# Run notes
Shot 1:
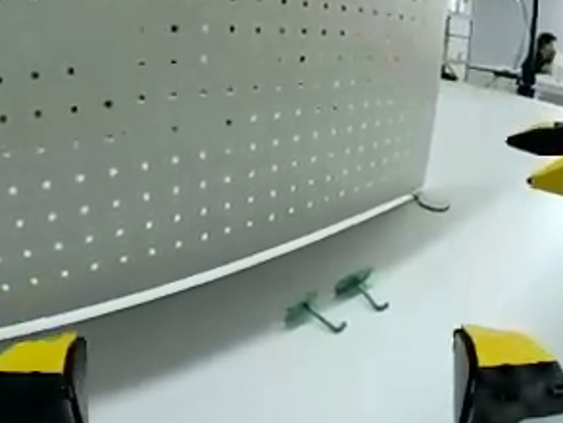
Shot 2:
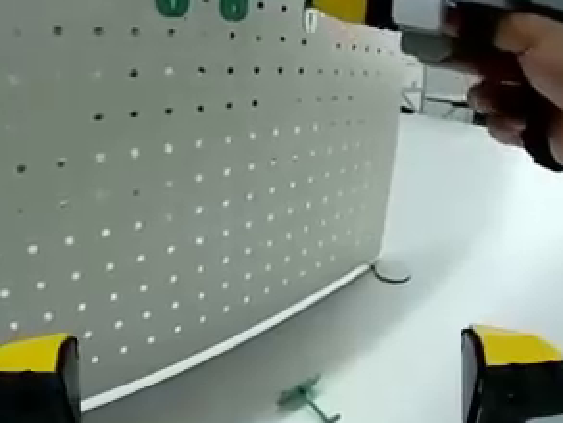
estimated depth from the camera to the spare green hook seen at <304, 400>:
32.4 cm
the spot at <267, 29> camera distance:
29.5 cm
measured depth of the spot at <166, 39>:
23.7 cm
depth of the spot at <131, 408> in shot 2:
29.4 cm
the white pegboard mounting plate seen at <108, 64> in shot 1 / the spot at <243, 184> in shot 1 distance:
16.5 cm
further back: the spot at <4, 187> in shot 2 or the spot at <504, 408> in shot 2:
the spot at <4, 187> in shot 2
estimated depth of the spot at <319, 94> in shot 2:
36.3 cm
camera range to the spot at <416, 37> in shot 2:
22.2 cm
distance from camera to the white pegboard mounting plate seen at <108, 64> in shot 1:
24.9 cm
